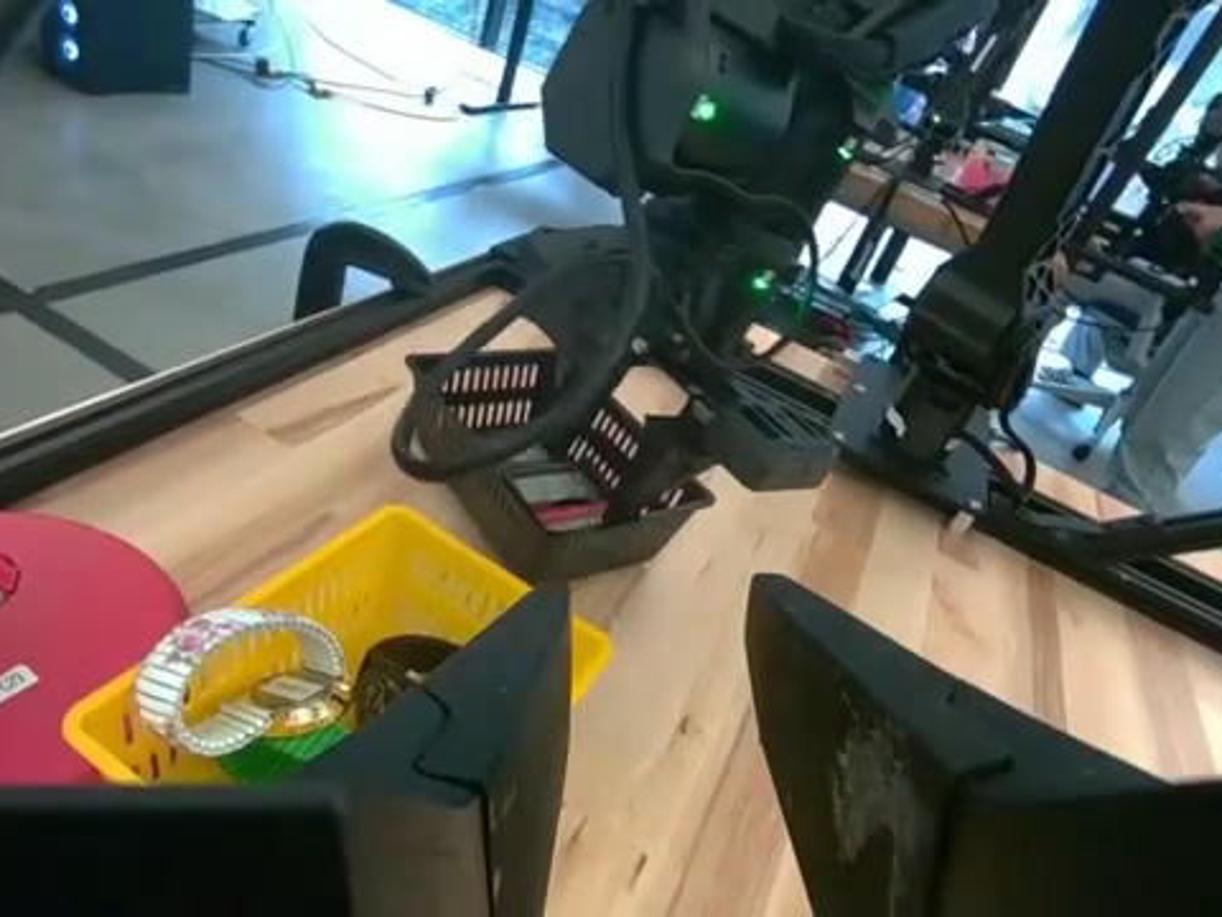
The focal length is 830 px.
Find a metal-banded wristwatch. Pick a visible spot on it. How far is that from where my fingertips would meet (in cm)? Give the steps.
Where the fingertips would meet: pixel (670, 610), depth ≈ 11.0 cm
Metal-banded wristwatch: pixel (291, 704), depth ≈ 28.1 cm
Forward = object depth − fingertip depth = 28.1 − 11.0 = 17.1 cm
Right of the fingertips ≈ -11.3 cm
Down from the fingertips ≈ 6.2 cm
Distance = √(forward² + right² + down²) = √(17.1² + (-11.3)² + 6.2²) = 21.4 cm
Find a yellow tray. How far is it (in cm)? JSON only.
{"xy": [393, 582], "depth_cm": 35.3}
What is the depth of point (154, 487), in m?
0.394
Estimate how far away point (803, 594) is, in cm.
9.9
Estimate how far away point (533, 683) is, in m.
0.074
